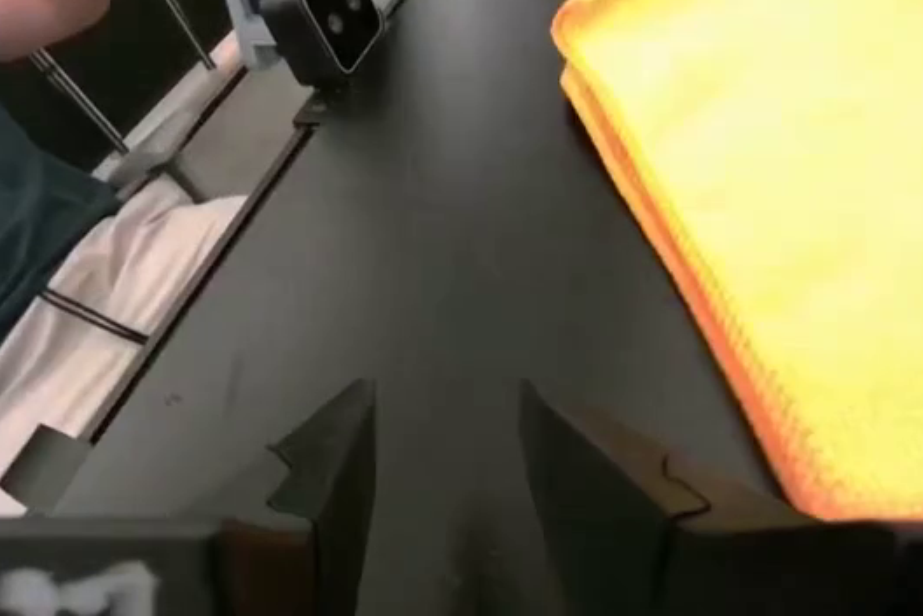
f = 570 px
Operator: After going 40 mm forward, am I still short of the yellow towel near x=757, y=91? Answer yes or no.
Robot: Yes.
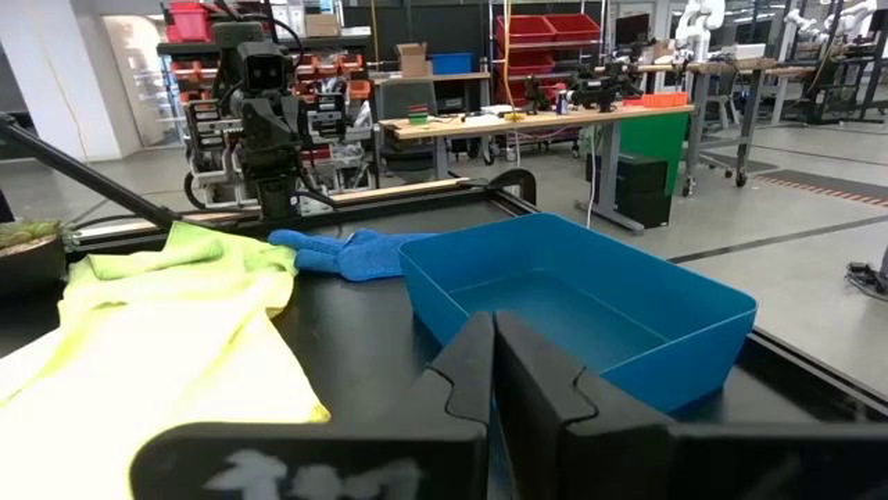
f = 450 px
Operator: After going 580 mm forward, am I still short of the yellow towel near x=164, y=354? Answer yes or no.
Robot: No.
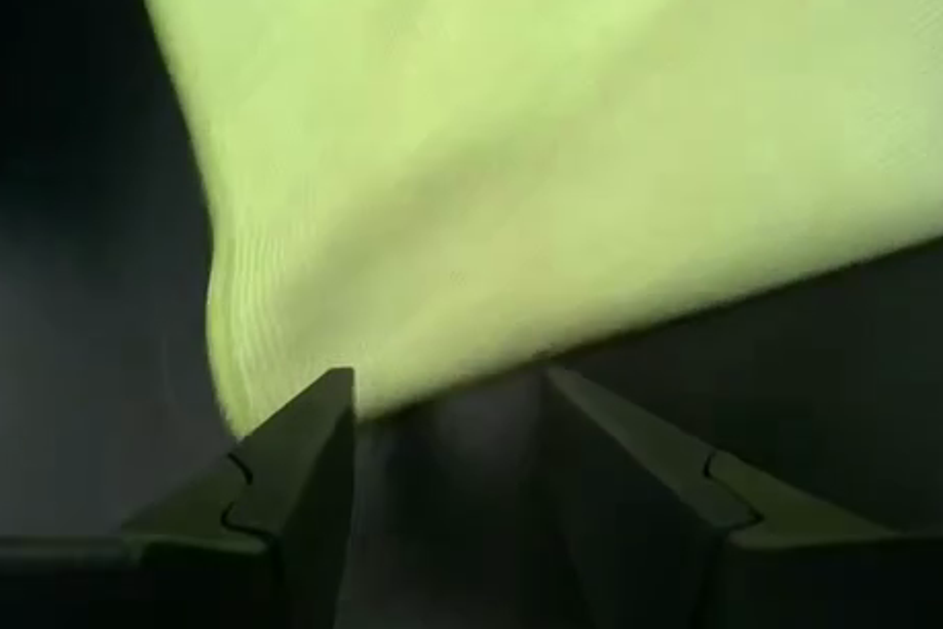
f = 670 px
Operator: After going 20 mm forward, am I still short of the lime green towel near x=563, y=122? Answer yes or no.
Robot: Yes.
